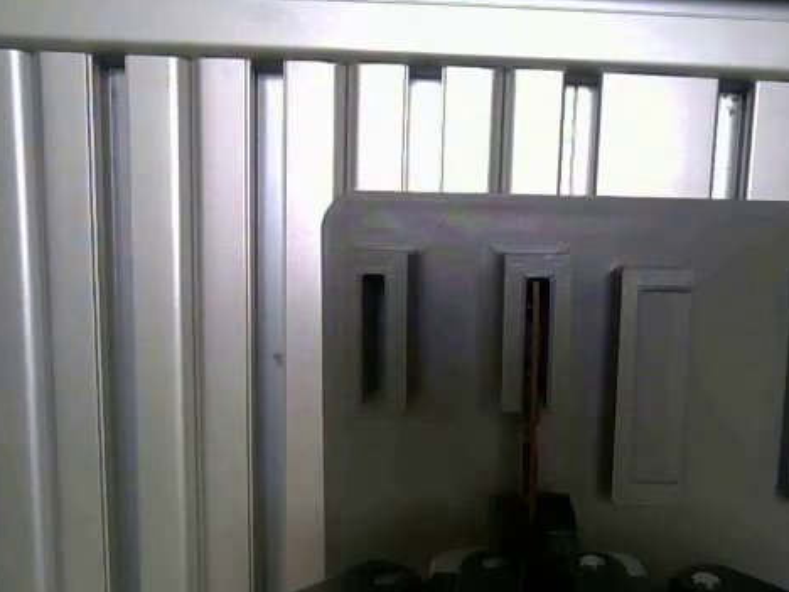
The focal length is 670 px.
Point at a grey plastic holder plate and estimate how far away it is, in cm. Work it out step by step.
Position in the image: (675, 403)
Opposite edges: (665, 573), (676, 200)
Size in the image = sqrt((676 - 665)**2 + (573 - 200)**2) = 373 px
Real size ~ 9.7 cm
Distance = focal length * real size / size in the image = 670 * 9.7 / 373 = 17.4 cm
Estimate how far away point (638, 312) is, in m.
0.160
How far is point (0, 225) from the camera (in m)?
0.171
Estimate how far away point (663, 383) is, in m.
0.162
